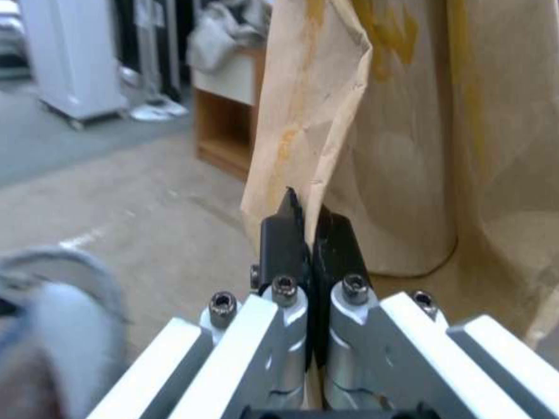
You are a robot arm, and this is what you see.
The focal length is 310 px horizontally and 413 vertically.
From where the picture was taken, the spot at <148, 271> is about 94.1 centimeters away.
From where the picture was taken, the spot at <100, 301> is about 39.8 centimeters away.
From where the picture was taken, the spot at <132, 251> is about 100.9 centimeters away.
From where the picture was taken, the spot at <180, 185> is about 136.8 centimeters away.
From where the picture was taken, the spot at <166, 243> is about 105.4 centimeters away.
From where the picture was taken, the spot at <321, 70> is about 13.8 centimeters away.
